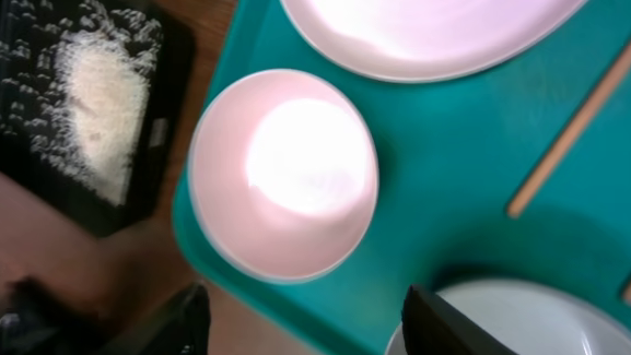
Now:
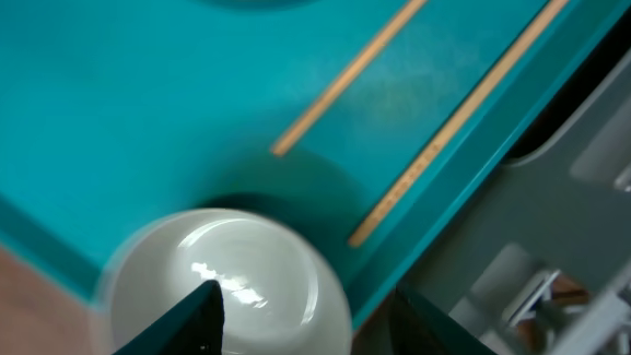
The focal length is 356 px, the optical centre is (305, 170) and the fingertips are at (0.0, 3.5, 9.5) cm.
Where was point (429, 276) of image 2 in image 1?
out of view
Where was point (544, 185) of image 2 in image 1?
out of view
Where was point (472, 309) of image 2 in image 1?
out of view
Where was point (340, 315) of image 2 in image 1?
out of view
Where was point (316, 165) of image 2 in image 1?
[561, 218]
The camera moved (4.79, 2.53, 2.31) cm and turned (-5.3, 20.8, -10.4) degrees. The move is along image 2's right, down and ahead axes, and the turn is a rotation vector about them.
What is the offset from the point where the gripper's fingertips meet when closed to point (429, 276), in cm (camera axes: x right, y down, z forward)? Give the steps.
Same point in image 1: out of view, so can't triangulate
Depth by eye ≈ 19.1 cm
Right of the camera = (x − centre x) × depth ÷ focal length = (429 − 305) × 19.1 ÷ 356 = 6.7 cm
Down from the camera = (y − centre y) × depth ÷ focal length = (276 − 170) × 19.1 ÷ 356 = 5.7 cm
Offset = (right, down, depth) − fingertips = (6.7, 5.7, 19.1) − (0.0, 3.5, 9.5) = (6.7, 2.2, 9.6) cm
Between the fingers? no
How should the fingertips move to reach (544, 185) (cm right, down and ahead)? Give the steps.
Same point in image 1: out of view, so can't triangulate
Depth by eye ≈ 15.6 cm
Right of the camera = (x − centre x) × depth ÷ focal length = (544 − 305) × 15.6 ÷ 356 = 10.5 cm
Down from the camera = (y − centre y) × depth ÷ focal length = (185 − 170) × 15.6 ÷ 356 = 0.7 cm
Offset = (right, down, depth) − fingertips = (10.5, 0.7, 15.6) − (0.0, 3.5, 9.5) = (10.5, -2.8, 6.1) cm
Between the fingers? no
